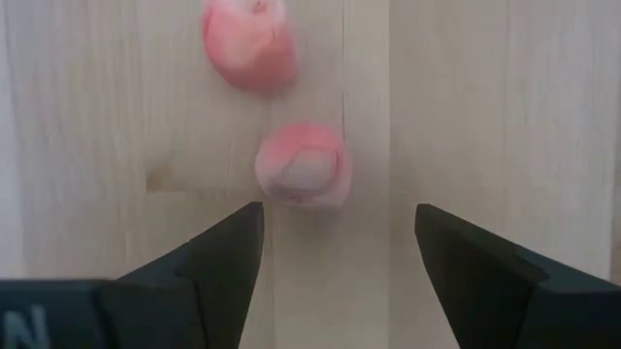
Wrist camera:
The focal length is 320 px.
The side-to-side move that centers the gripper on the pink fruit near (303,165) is 0.5 inches left.
